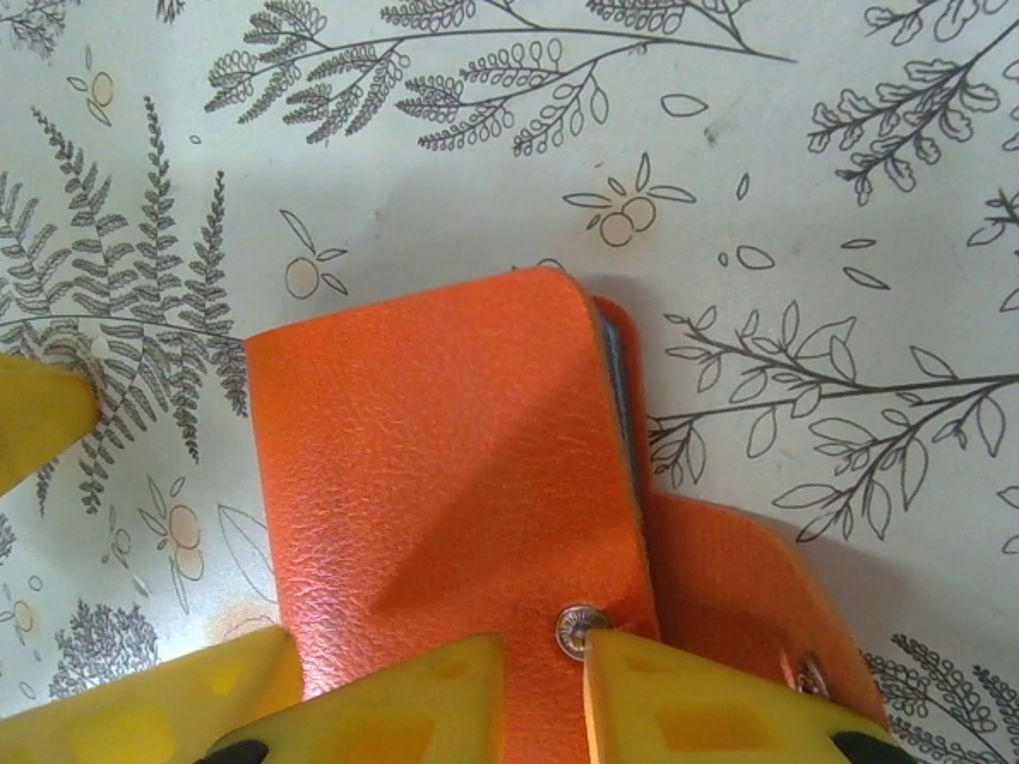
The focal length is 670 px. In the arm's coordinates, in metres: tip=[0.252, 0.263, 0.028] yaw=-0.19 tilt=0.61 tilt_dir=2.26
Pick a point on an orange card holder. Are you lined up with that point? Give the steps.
Orange card holder: pixel (447, 461)
Where the gripper would land if lowered straight down: (551, 661)
Error right in the picture ~ -0.015 m
Error up in the picture ~ 0.029 m
Picture right, in the arm's axes = (cos(yaw), sin(yaw)) = (cos(-0.19), sin(-0.19)) = (0.982, -0.189)
Picture up, in the arm's axes = (-sin(yaw), cos(yaw)) = (0.189, 0.982)
Move = error right * picture right + error up * picture up = -0.015 * (0.982, -0.189) + 0.029 * (0.189, 0.982) = (-0.009, 0.031) m
New position = tip + move = (0.252, 0.263) + (-0.009, 0.031) = (0.243, 0.294) m
Distance to move = sqrt((-0.009)**2 + 0.031**2) = 0.032 m
Lined up (within 0.02 m)? 0.032 >= 0.02, so no
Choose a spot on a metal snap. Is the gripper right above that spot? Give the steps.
Metal snap: pixel (576, 620)
Where the gripper would land if lowered straight down: (551, 661)
Error right in the picture ~ 0.004 m
Error up in the picture ~ 0.007 m
Picture right, in the arm's axes = (cos(yaw), sin(yaw)) = (cos(-0.19), sin(-0.19)) = (0.982, -0.189)
Picture up, in the arm's axes = (-sin(yaw), cos(yaw)) = (0.189, 0.982)
Move = error right * picture right + error up * picture up = 0.004 * (0.982, -0.189) + 0.007 * (0.189, 0.982) = (0.005, 0.006) m
New position = tip + move = (0.252, 0.263) + (0.005, 0.006) = (0.257, 0.269) m
Distance to move = sqrt(0.005**2 + 0.006**2) = 0.008 m
Lined up (within 0.02 m)? 0.008 < 0.02, so yes
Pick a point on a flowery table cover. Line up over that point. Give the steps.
Flowery table cover: pixel (824, 196)
Where the gripper would land if lowered straight down: (551, 661)
Error right in the picture ~ 0.035 m
Error up in the picture ~ 0.064 m
Picture right, in the arm's axes = (cos(yaw), sin(yaw)) = (cos(-0.19), sin(-0.19)) = (0.982, -0.189)
Picture up, in the arm's axes = (-sin(yaw), cos(yaw)) = (0.189, 0.982)
Move = error right * picture right + error up * picture up = 0.035 * (0.982, -0.189) + 0.064 * (0.189, 0.982) = (0.046, 0.056) m
New position = tip + move = (0.252, 0.263) + (0.046, 0.056) = (0.298, 0.319) m
Distance to move = sqrt(0.046**2 + 0.056**2) = 0.072 m
Already lined up (within 0.02 m)? 0.072 >= 0.02, so no
